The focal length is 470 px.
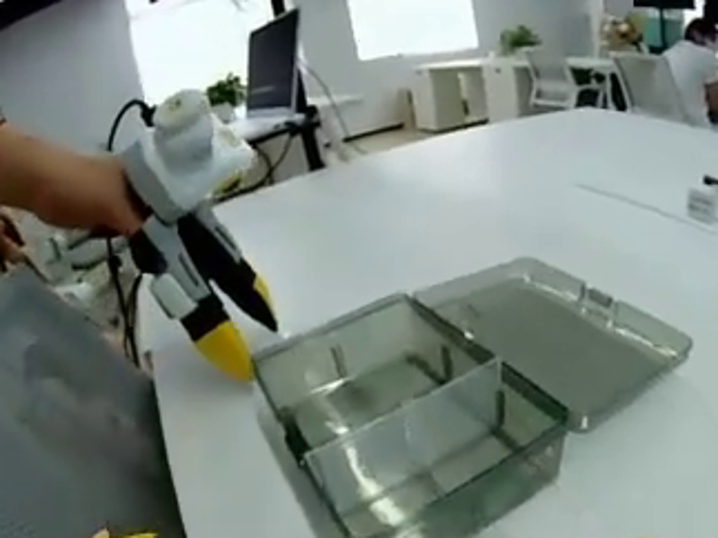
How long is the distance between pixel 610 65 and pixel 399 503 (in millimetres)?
3833

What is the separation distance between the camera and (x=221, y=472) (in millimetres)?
269

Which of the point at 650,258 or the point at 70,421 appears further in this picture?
the point at 650,258

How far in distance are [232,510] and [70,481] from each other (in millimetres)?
104

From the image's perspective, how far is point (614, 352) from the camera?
0.848ft

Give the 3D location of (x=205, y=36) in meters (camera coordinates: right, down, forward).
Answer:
(-1.648, -2.516, 4.406)

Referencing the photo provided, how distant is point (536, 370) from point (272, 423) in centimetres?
17.6

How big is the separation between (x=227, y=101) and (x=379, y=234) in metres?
3.135

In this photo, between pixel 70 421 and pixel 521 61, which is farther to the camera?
pixel 521 61

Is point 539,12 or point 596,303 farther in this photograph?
point 539,12

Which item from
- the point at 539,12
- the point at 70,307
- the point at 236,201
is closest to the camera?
the point at 70,307

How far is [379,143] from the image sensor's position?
4871 millimetres

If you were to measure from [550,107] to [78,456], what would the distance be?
4.013m

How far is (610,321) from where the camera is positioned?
0.288 metres

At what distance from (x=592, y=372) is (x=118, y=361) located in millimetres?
372

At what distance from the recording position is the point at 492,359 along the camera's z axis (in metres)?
0.251

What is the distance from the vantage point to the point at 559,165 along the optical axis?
2.311 feet

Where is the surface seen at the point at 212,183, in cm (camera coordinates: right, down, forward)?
(-9.8, -5.9, 30.1)

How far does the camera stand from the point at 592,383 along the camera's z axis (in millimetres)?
235

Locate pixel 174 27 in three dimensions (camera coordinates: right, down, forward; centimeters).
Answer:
(-197.4, -261.8, 427.1)

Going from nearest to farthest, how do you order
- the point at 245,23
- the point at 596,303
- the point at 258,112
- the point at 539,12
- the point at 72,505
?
the point at 72,505 → the point at 596,303 → the point at 258,112 → the point at 245,23 → the point at 539,12

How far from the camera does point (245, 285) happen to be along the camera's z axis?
15.15 inches

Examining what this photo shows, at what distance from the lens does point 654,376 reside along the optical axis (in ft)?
0.718
